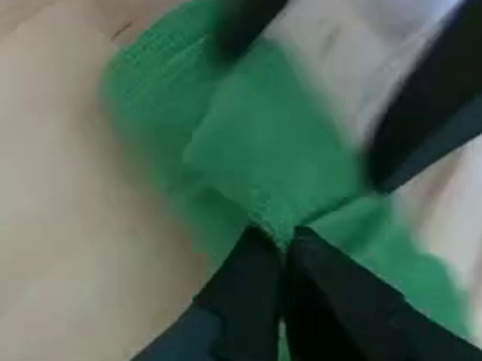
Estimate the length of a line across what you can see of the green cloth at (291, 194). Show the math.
Real size: about 4.0 cm
Edge pixels: (210, 255), (350, 150)
Apparent size = sqrt((350 - 210)^2 + (255 - 150)^2) = 175 px
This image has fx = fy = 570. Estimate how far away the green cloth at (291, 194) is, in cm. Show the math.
Depth = focal length * real size / apparent size = 570 * 4.0 / 175 = 13.0 cm
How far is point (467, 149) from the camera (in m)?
0.207
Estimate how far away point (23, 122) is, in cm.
11.9
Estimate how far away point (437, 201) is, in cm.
19.1
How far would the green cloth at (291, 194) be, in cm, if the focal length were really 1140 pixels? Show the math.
Depth = focal length * real size / apparent size = 1140 * 4.0 / 175 = 26.1 cm
